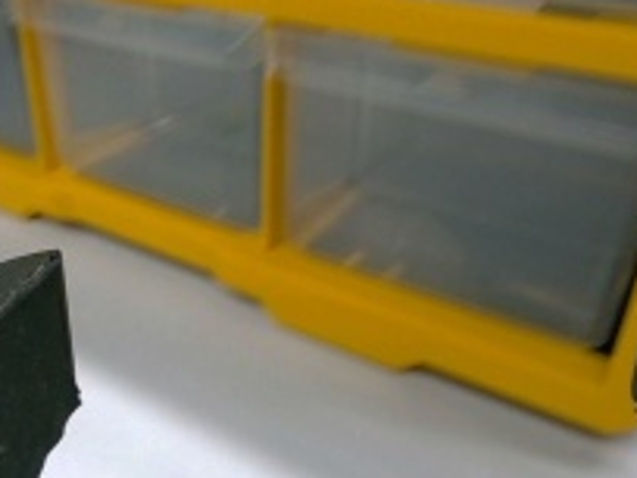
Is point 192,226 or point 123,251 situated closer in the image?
point 192,226

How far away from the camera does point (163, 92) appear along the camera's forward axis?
25.2 cm

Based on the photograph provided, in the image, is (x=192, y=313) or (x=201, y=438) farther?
(x=192, y=313)

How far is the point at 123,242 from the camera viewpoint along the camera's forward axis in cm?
29.6

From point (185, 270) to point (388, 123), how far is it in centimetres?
11.3

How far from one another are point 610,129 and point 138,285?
17.9 cm

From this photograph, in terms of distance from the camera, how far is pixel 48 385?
87mm

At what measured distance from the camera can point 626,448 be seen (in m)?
0.203

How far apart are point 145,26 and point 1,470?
18.2cm

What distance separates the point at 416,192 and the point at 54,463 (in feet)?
0.440

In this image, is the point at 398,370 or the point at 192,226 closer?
the point at 398,370

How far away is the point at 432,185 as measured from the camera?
8.39 inches

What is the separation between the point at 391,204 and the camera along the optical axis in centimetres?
22.3

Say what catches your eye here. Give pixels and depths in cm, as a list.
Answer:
- organizer (320, 101): 21.6 cm

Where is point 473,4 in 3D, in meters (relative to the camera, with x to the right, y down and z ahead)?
(0.040, -0.060, 0.176)

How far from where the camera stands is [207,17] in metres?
0.214

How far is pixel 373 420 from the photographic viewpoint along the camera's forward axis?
20.9 centimetres

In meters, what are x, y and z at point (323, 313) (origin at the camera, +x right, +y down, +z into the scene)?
(0.001, 0.026, 0.235)
